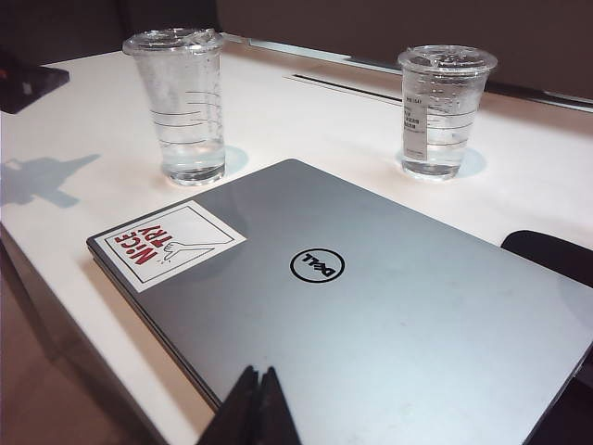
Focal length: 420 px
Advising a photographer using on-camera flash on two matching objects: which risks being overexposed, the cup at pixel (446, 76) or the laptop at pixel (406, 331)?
The laptop.
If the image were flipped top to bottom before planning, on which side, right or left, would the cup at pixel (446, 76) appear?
Right.
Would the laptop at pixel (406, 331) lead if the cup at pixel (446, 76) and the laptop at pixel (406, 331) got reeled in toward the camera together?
Yes.
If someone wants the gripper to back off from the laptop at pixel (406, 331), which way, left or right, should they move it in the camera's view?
Left.
